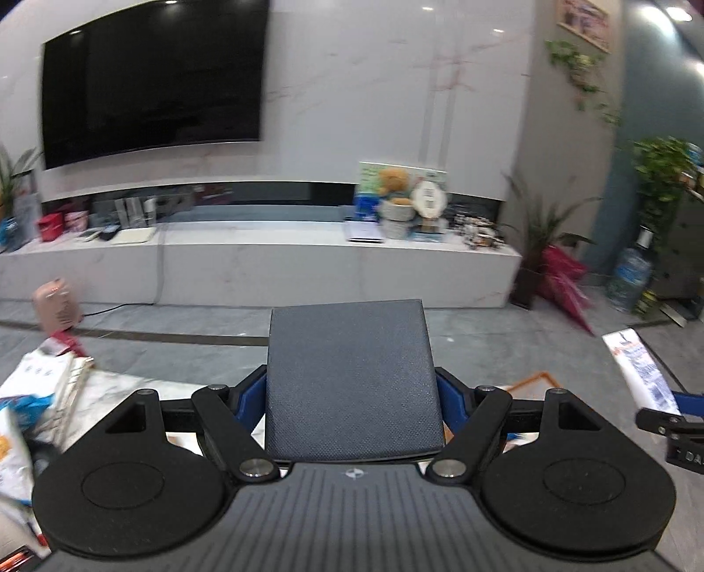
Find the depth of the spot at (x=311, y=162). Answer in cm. about 129.1 cm
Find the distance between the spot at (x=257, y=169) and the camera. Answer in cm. about 127.1 cm
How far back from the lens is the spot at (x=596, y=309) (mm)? about 1610 mm
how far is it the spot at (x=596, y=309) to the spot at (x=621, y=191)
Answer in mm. about 774 mm
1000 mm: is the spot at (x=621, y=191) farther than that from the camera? yes
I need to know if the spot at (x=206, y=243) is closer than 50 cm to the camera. no
